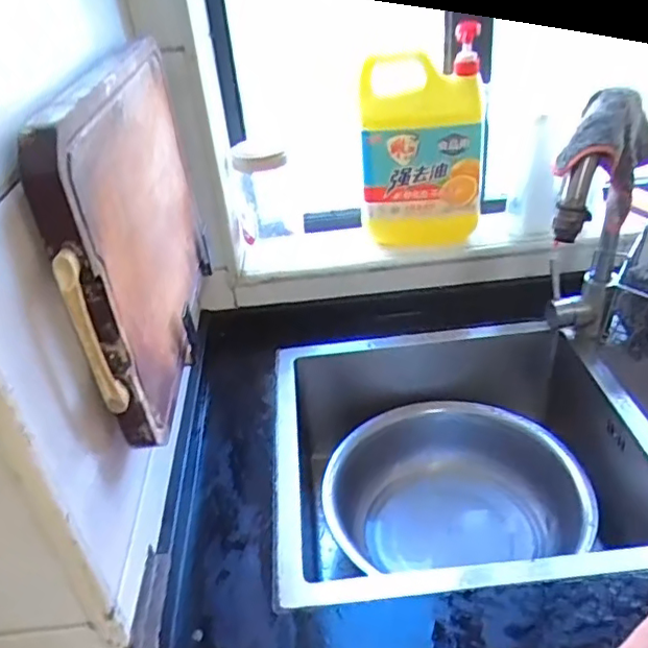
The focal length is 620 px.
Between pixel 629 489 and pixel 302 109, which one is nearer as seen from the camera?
pixel 629 489

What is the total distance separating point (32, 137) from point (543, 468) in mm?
757

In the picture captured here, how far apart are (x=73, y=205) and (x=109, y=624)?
31.6 centimetres

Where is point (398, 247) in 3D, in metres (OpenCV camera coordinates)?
(0.110, -0.113, 0.921)

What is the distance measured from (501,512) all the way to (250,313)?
47.0 centimetres

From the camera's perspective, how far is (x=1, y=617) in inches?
17.74

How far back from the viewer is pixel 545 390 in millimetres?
836

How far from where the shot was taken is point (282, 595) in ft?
1.921

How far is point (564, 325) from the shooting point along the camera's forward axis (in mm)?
844

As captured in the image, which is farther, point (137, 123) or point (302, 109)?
point (302, 109)

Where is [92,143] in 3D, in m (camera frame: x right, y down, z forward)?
(-0.160, -0.124, 0.430)

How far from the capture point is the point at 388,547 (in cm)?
85.6

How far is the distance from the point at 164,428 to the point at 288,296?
1.396 feet

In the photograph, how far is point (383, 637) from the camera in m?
0.541

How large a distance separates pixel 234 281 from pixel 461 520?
1.574 feet

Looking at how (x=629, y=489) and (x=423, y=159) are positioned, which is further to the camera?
(x=423, y=159)

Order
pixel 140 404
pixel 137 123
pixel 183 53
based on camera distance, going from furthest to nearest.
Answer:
pixel 183 53
pixel 137 123
pixel 140 404

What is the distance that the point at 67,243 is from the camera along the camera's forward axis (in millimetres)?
398

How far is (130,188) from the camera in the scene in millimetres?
514

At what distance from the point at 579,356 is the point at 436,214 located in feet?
0.908

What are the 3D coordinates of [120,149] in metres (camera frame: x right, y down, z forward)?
(-0.162, -0.139, 0.498)

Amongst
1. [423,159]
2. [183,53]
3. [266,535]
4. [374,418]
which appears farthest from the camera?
[374,418]

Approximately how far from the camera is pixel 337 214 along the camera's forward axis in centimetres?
97.9
